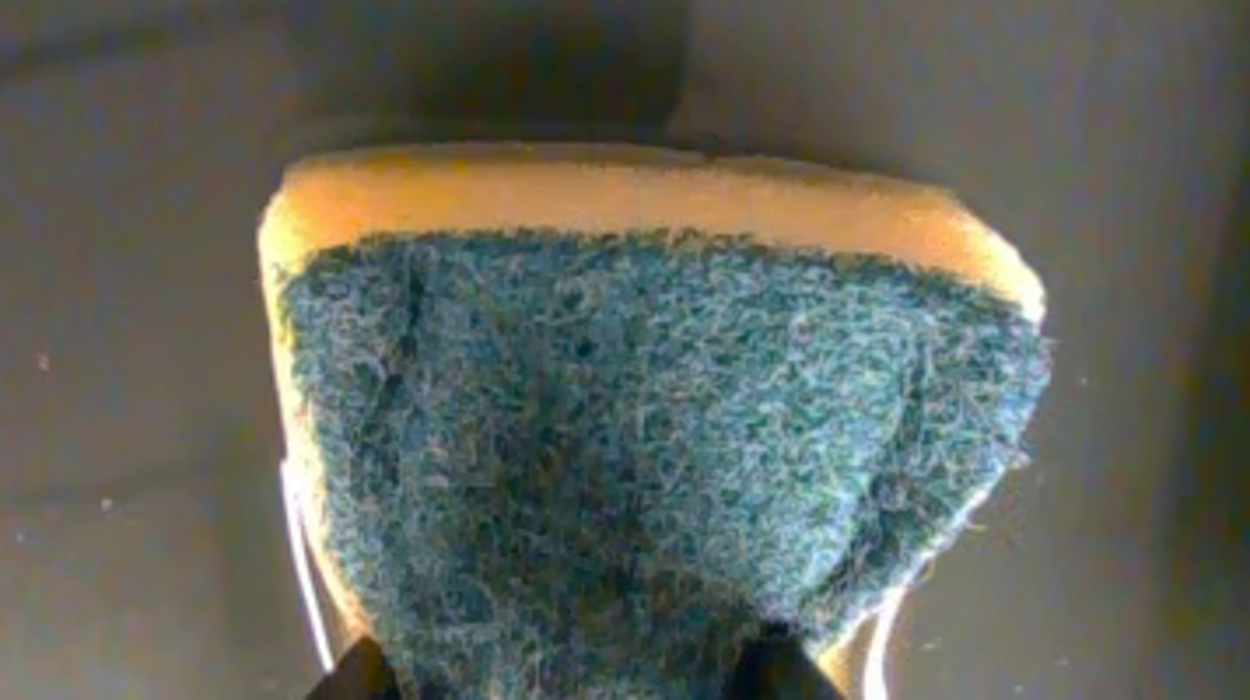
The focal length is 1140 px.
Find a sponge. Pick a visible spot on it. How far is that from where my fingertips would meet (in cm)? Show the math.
Where the fingertips would meet: at (570, 691), depth ≈ 9.5 cm
Sponge: at (660, 369), depth ≈ 7.5 cm
Ahead = object depth - fingertip depth = 7.5 - 9.5 = -2.0 cm
Right of the fingertips ≈ 0.6 cm
Down from the fingertips ≈ -2.8 cm
Distance = √(ahead² + right² + down²) = √((-2.0)² + 0.6² + (-2.8)²) = 3.5 cm
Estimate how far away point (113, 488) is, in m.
0.10
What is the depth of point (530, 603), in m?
0.08
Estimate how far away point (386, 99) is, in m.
0.09
